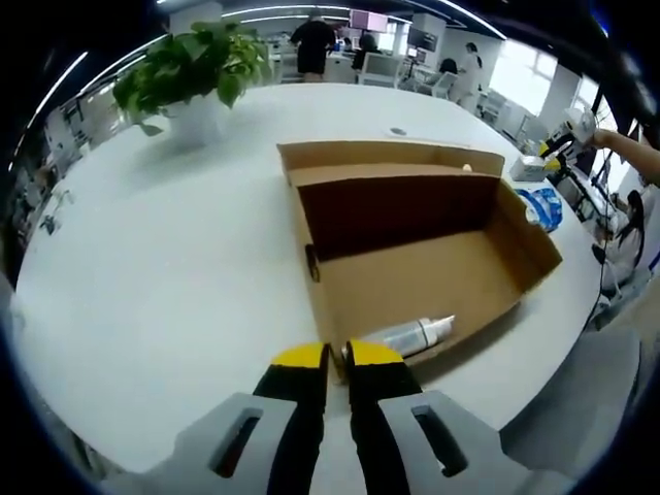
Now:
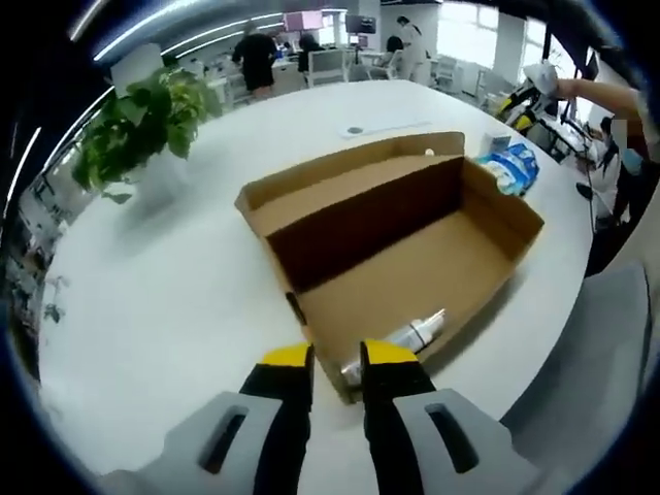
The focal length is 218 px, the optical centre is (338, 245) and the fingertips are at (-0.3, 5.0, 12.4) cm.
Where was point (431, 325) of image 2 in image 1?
[438, 328]
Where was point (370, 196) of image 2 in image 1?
[409, 183]
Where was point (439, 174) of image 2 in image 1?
[475, 187]
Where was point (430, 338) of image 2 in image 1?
[434, 341]
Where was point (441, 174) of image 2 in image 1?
[477, 188]
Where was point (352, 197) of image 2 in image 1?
[392, 177]
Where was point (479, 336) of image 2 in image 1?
[479, 353]
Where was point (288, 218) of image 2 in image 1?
[324, 178]
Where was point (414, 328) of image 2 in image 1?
[421, 327]
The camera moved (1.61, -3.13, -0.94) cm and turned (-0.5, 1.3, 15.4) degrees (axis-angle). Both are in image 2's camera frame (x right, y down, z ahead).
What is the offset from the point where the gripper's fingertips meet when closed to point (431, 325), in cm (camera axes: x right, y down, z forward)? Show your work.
Match in image 1: (438, 328)
Lens distortion: too large to triangulate
Depth by eye: about 18.9 cm
Right of the camera: about 9.1 cm
Down from the camera: about 7.8 cm
Offset = (right, down, depth) - fingertips = (9.1, 7.8, 18.9) - (-0.3, 5.0, 12.4) = (9.4, 2.8, 6.5) cm
Would the fingertips close on that exact spot? no
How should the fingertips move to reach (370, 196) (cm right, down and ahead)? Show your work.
Match in image 1: (409, 183)
Lens distortion: too large to triangulate
Depth by eye: about 22.3 cm
Right of the camera: about 3.4 cm
Down from the camera: about -5.2 cm
Offset = (right, down, depth) - fingertips = (3.4, -5.2, 22.3) - (-0.3, 5.0, 12.4) = (3.7, -10.2, 9.9) cm
Would the fingertips close on that exact spot? no
